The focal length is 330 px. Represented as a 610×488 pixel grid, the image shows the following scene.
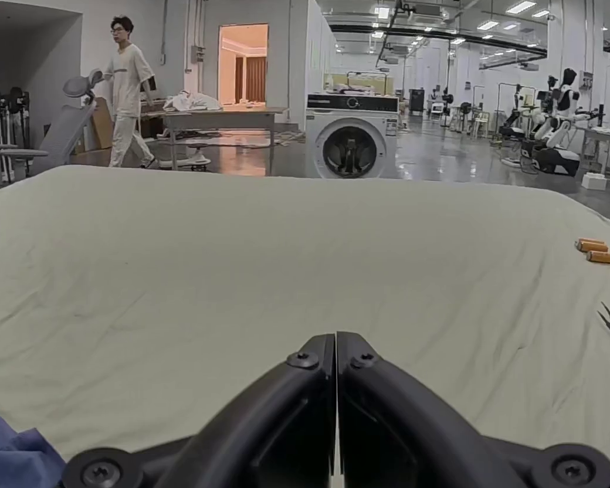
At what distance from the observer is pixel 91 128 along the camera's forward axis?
15.497 ft

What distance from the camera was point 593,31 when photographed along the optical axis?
396.0 centimetres

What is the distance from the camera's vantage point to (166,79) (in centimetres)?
597.7

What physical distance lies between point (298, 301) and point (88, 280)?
1.118 feet

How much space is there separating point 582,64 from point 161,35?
8.753 meters

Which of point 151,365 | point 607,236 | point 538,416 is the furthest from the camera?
point 607,236

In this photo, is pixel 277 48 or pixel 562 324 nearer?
pixel 562 324

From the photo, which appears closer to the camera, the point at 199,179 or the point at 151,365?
the point at 151,365

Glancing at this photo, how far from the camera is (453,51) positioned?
20.486 feet

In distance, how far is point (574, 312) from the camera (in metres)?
0.371

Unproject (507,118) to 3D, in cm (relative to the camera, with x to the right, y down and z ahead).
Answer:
(459.2, -275.5, 622.5)

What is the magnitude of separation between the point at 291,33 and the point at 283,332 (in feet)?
23.269

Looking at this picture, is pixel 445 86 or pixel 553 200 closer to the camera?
pixel 553 200

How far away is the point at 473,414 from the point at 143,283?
46.6 cm

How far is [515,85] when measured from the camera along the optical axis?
6.002 meters

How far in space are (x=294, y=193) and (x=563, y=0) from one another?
748.6 centimetres

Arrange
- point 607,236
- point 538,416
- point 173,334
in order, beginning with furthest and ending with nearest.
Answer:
point 607,236, point 173,334, point 538,416

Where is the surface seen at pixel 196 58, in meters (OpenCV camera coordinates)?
(-2.429, -3.852, 6.166)

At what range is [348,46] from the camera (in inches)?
272.40

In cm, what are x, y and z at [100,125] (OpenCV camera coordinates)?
(-357.5, -186.2, 483.4)

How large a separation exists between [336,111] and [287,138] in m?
4.156

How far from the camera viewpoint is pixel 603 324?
33.5cm

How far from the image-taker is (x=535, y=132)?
15.131 feet
